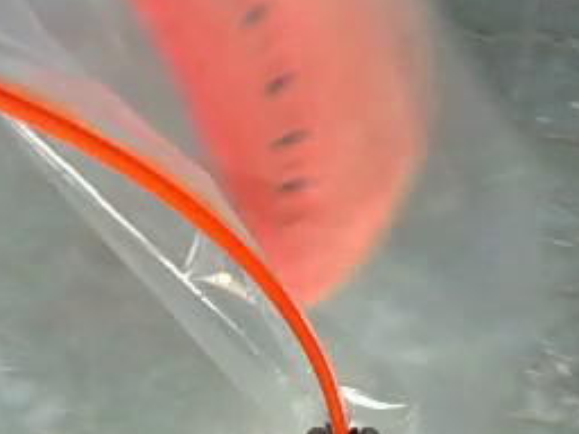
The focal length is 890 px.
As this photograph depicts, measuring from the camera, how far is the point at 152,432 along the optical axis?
1.172 feet

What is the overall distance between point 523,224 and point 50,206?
7.67 inches

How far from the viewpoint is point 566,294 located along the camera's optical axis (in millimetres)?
302

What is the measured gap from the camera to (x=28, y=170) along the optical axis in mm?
384

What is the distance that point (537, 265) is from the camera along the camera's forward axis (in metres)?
0.306

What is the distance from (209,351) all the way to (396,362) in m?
0.077

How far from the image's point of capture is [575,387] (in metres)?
0.298

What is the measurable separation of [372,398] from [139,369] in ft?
0.325

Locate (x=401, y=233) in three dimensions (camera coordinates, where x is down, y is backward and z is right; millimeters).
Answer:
(7, -325, 41)

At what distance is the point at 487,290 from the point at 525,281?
14 millimetres

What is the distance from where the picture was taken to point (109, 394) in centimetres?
36.5

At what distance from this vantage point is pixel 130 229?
1.200ft

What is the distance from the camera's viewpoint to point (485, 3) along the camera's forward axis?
319mm

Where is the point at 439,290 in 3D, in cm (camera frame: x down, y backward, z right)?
(2.7, -31.8, 5.5)

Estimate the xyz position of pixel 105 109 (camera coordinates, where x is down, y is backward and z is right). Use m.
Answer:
(-0.043, -0.379, -0.075)

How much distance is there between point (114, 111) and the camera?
378 millimetres
